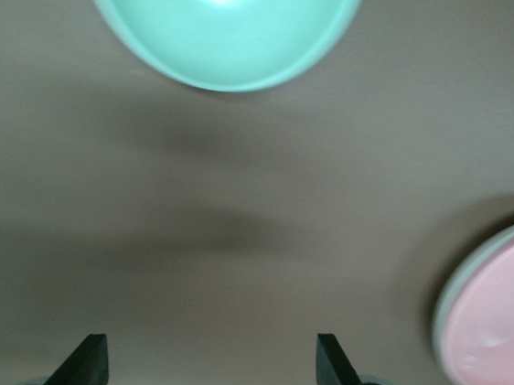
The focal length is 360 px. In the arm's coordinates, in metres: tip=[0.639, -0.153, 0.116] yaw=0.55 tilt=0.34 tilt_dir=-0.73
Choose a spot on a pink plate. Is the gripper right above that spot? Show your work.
Pink plate: at (479, 325)
Spot straight below the gripper: (205, 223)
Error right in the picture: about 0.243 m
Error up in the picture: about -0.107 m
Picture right, in the arm's axes = (cos(yaw), sin(yaw)) = (cos(0.55), sin(0.55)) = (0.853, 0.523)
Picture up, in the arm's axes = (-sin(yaw), cos(yaw)) = (-0.523, 0.853)
Move = error right * picture right + error up * picture up = 0.243 * (0.853, 0.523) + (-0.107) * (-0.523, 0.853) = (0.263, 0.036) m
Goal = tip + move = (0.639, -0.153) + (0.263, 0.036) = (0.902, -0.117) m
Distance to move = sqrt(0.263^2 + 0.036^2) = 0.265 m
Lined up (within 0.02 m)? 0.265 >= 0.02, so no
